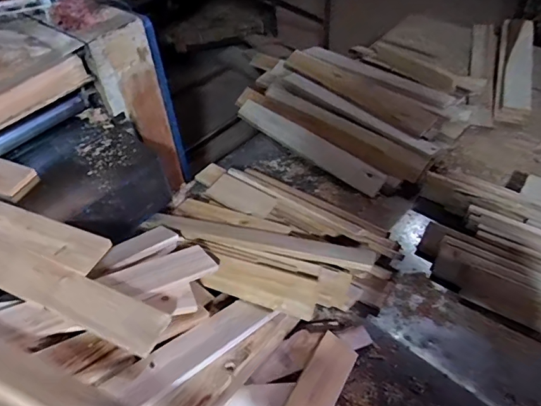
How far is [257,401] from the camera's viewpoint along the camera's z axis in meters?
0.670

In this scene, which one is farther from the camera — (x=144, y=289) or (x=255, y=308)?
(x=255, y=308)

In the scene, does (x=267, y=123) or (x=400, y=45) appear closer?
(x=267, y=123)

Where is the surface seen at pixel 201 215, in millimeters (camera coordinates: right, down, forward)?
(-152, 27, 950)

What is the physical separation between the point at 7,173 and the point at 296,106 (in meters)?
0.760

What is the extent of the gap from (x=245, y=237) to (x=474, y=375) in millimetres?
465

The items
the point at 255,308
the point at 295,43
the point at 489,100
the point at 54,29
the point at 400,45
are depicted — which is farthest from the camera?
the point at 295,43

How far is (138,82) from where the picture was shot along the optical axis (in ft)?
3.002

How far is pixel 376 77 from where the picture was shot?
1250 millimetres

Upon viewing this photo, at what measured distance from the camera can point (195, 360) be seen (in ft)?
2.042

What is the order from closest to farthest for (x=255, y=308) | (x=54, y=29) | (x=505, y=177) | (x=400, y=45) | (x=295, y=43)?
(x=255, y=308), (x=54, y=29), (x=505, y=177), (x=400, y=45), (x=295, y=43)

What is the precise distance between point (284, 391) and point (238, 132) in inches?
59.70

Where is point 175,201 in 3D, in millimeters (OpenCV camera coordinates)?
(-243, -4, 1103)

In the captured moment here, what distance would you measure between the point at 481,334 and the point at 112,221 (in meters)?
0.713

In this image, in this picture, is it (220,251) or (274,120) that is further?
(274,120)

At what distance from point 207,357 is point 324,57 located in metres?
1.007

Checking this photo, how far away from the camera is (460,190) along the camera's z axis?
3.276 feet

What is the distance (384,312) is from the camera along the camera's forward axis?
2.840 feet

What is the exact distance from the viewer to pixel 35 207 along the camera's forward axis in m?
0.761

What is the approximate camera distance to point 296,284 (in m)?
0.746

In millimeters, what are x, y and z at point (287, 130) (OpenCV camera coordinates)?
(43, -198, 1235)

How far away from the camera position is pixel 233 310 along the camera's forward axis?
76.1 cm

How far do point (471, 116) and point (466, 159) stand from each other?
12.2cm
